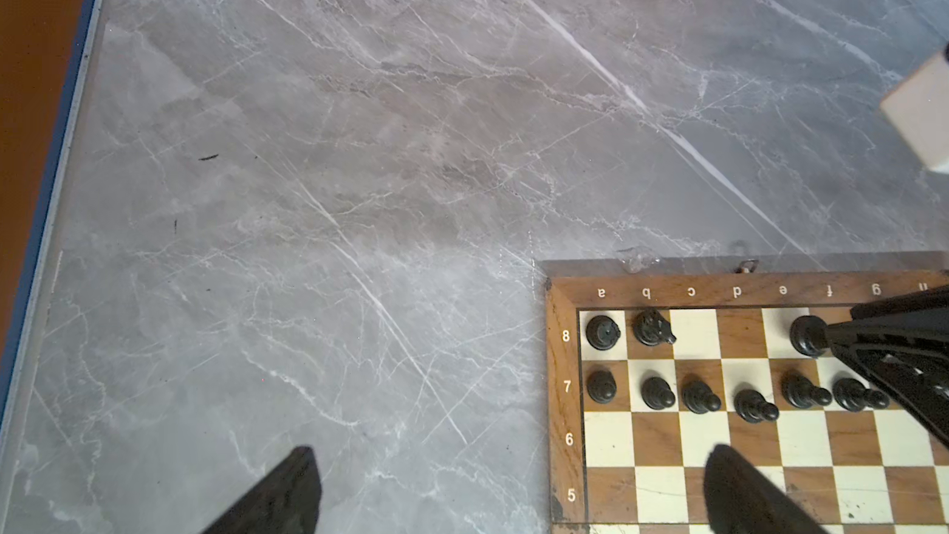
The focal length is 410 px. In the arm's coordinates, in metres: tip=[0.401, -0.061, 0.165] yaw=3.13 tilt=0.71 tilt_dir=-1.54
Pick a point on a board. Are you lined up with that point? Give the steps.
Board: at (874, 478)
Going straight down, the gripper lands at: (519, 396)
Error right in the image ≈ 0.182 m
Error up in the image ≈ -0.038 m
Image right, in the arm's axes = (cos(yaw), sin(yaw)) = (cos(3.13), sin(3.13)) = (-1.000, 0.012)
Image up, in the arm's axes = (-sin(yaw), cos(yaw)) = (-0.012, -1.000)
Move = error right × image right + error up × image up = 0.182 × (-1.000, 0.012) + (-0.038) × (-0.012, -1.000) = (-0.182, 0.040) m
Goal = tip + move = (0.401, -0.061) + (-0.182, 0.040) = (0.219, -0.021) m
Length of the move = √((-0.182)² + 0.040²) = 0.186 m
Lined up (within 0.02 m)? 0.186 ≥ 0.02, so no
